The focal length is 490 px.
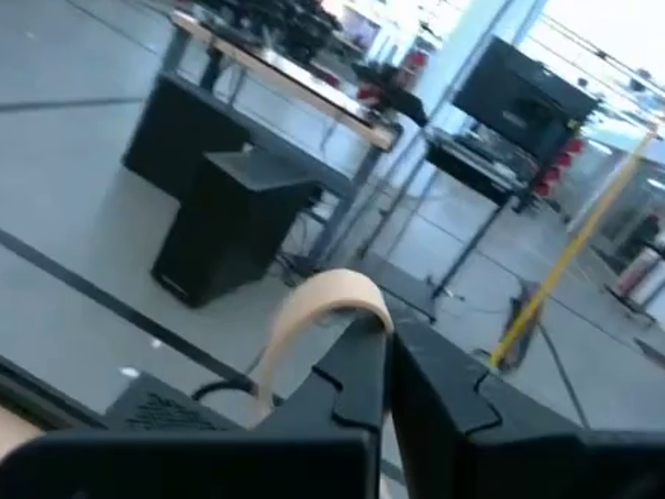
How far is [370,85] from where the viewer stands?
2.636 meters

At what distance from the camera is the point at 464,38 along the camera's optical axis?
3280 millimetres

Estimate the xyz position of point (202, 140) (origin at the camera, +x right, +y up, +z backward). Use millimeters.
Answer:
(-631, 528, -2366)

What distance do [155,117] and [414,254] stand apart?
6.300ft

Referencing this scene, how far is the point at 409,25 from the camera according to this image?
3.337 metres

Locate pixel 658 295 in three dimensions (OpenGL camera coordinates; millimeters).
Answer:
(3231, -450, -4823)

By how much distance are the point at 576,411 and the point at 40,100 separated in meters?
3.523

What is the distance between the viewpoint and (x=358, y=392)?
6.8 centimetres

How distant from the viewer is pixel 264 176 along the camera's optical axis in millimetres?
1845

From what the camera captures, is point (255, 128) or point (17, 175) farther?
point (255, 128)

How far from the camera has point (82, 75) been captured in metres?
3.239

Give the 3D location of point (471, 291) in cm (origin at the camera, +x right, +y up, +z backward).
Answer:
(93.6, -28.4, -329.8)

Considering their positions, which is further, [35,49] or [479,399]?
[35,49]

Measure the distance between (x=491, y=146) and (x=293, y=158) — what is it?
39.32 inches

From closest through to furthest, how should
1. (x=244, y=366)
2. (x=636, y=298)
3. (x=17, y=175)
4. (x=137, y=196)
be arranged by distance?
(x=244, y=366) < (x=17, y=175) < (x=137, y=196) < (x=636, y=298)

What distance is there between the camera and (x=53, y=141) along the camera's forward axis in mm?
2362

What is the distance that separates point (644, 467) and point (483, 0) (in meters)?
3.671

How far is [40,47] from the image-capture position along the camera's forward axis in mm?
3237

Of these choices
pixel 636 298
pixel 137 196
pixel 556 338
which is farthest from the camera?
pixel 636 298

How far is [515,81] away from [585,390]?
7.046 feet

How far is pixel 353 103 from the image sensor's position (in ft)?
8.191

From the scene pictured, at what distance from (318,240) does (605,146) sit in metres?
2.515

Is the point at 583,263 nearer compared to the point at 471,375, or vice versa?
the point at 471,375
